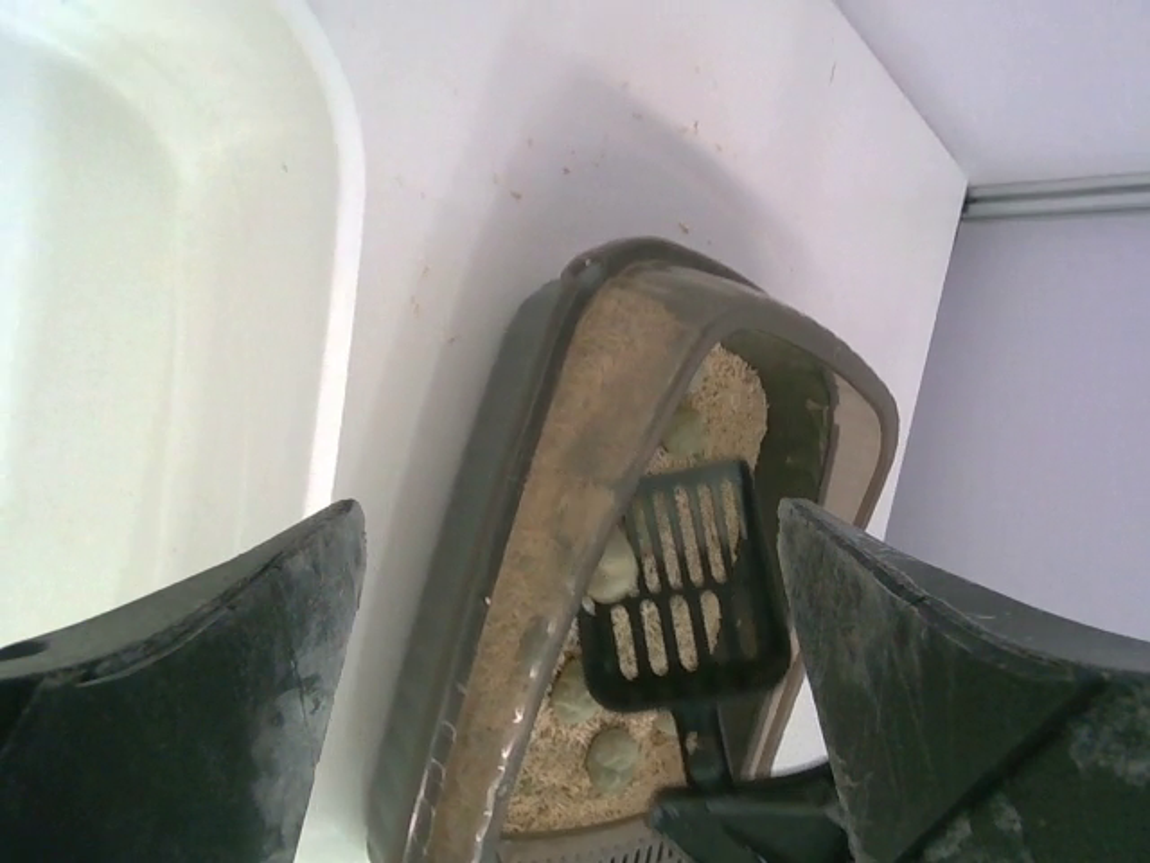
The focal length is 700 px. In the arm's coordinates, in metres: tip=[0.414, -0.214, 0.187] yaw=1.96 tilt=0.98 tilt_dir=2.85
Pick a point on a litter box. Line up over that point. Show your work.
Litter box: at (601, 355)
Going straight down, the gripper lands at: (275, 427)
Gap right in the picture ≈ 0.102 m
Gap up in the picture ≈ 0.025 m
Picture right, in the arm's axes = (cos(yaw), sin(yaw)) = (cos(1.96), sin(1.96)) = (-0.379, 0.925)
Picture up, in the arm's axes = (-sin(yaw), cos(yaw)) = (-0.925, -0.379)
Move = gap right × picture right + gap up × picture up = 0.102 × (-0.379, 0.925) + 0.025 × (-0.925, -0.379) = (-0.062, 0.085) m
Target = tip + move = (0.414, -0.214) + (-0.062, 0.085) = (0.352, -0.129) m
Length of the move = √((-0.062)² + 0.085²) = 0.105 m
Already lined up (within 0.02 m)? 0.105 ≥ 0.02, so no
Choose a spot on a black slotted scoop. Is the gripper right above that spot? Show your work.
Black slotted scoop: at (696, 639)
Going straight down, the gripper lands at: (275, 427)
Gap right in the picture ≈ 0.155 m
Gap up in the picture ≈ -0.112 m
Picture right, in the arm's axes = (cos(yaw), sin(yaw)) = (cos(1.96), sin(1.96)) = (-0.379, 0.925)
Picture up, in the arm's axes = (-sin(yaw), cos(yaw)) = (-0.925, -0.379)
Move = gap right × picture right + gap up × picture up = 0.155 × (-0.379, 0.925) + (-0.112) × (-0.925, -0.379) = (0.045, 0.186) m
Target = tip + move = (0.414, -0.214) + (0.045, 0.186) = (0.459, -0.028) m
Length of the move = √(0.045² + 0.186²) = 0.191 m
Lined up (within 0.02 m)? 0.191 ≥ 0.02, so no
